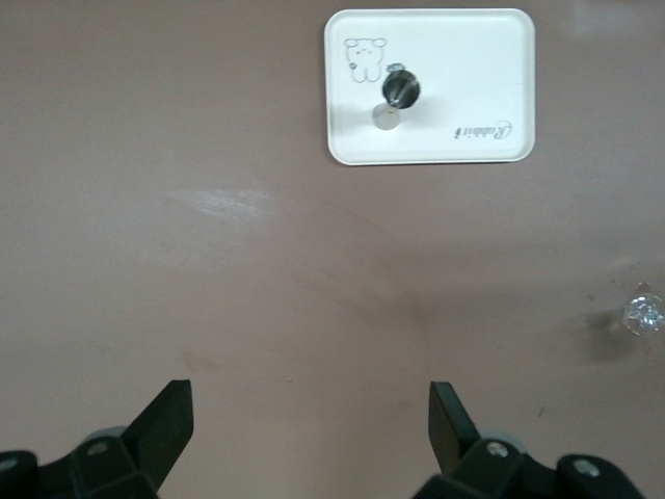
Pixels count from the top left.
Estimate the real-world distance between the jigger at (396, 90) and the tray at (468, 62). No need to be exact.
approx. 8 inches
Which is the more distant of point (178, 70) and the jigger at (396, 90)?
point (178, 70)
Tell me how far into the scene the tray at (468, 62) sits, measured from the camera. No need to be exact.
approx. 23 inches
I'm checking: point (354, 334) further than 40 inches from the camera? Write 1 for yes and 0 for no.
0
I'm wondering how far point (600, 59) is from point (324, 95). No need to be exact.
approx. 17 inches
